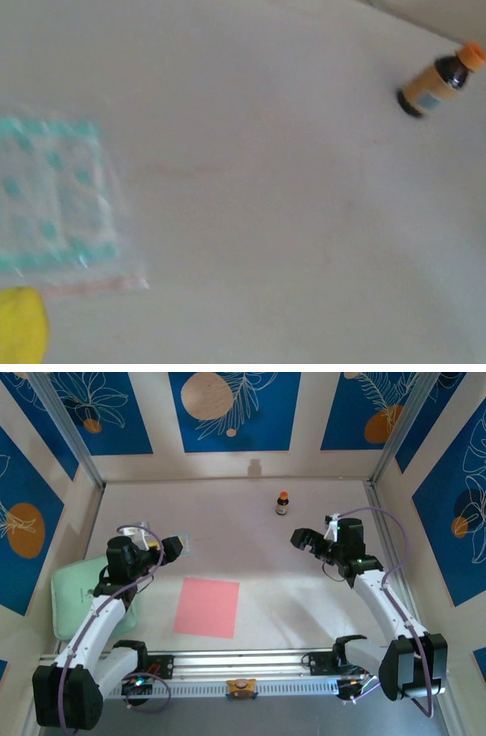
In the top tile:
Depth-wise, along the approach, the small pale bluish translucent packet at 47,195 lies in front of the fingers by 149 mm.
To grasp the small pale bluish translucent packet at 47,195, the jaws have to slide left.
